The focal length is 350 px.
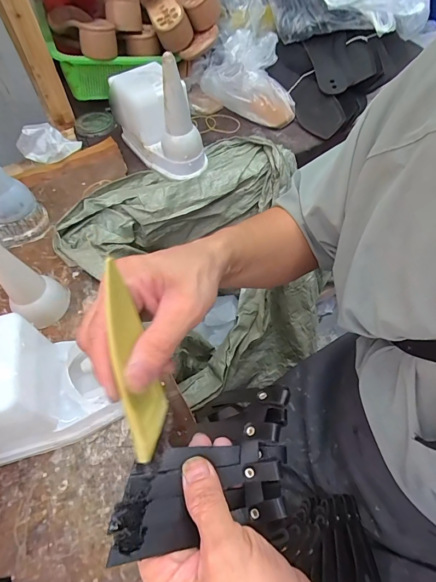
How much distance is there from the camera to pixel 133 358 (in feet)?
0.677

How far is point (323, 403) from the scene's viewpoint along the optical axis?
496 mm

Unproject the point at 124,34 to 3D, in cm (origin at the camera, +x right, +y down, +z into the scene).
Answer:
(-17.5, -48.0, 65.3)

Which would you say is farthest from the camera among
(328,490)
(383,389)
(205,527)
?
(328,490)

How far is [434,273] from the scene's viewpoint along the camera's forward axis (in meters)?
0.242

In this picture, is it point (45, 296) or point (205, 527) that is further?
point (45, 296)

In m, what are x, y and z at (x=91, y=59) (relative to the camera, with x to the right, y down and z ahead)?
(-0.229, -0.419, 0.633)

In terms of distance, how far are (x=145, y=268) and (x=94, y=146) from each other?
1.863ft

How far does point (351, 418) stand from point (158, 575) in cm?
26.9

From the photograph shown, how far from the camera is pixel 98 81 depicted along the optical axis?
67.6 centimetres

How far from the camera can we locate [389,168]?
0.264 m

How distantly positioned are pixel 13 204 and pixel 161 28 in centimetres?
41.7

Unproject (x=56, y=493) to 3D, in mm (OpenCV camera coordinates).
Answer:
(-162, 203, 350)

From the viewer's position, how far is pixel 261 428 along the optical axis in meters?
0.238

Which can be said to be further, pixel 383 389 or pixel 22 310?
pixel 22 310

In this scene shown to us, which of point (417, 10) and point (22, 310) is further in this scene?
point (417, 10)

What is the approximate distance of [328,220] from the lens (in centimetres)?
34.2

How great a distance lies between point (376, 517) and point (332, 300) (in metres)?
0.873

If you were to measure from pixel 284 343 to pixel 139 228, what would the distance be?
45.7 centimetres

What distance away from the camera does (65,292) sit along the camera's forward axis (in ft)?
1.552

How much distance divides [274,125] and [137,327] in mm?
587

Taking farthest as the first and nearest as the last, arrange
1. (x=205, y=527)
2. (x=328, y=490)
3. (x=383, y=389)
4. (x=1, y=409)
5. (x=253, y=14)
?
(x=253, y=14)
(x=328, y=490)
(x=383, y=389)
(x=1, y=409)
(x=205, y=527)

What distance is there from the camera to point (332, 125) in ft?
2.060
